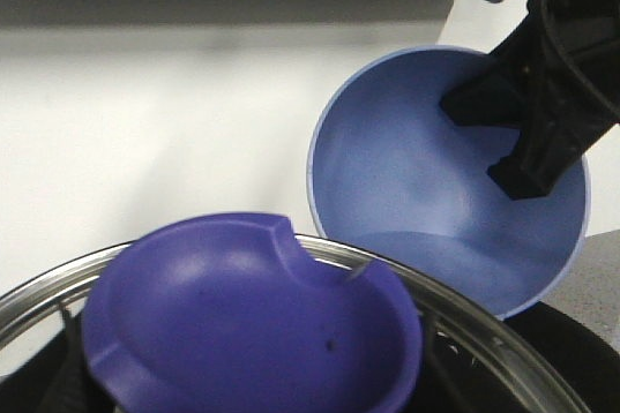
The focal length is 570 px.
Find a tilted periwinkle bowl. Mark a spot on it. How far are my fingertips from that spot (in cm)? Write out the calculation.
Where the fingertips would meet: at (249, 341), depth ≈ 11.6 cm
Tilted periwinkle bowl: at (401, 190), depth ≈ 34.0 cm
Forward = object depth − fingertip depth = 34.0 − 11.6 = 22.4 cm
Right of the fingertips ≈ 9.0 cm
Down from the fingertips ≈ -2.6 cm
Straight-line distance = √(forward² + right² + down²) = √(22.4² + 9.0² + (-2.6)²) = 24.3 cm
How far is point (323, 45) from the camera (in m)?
0.504
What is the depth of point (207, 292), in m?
0.119
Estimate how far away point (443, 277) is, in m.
0.299
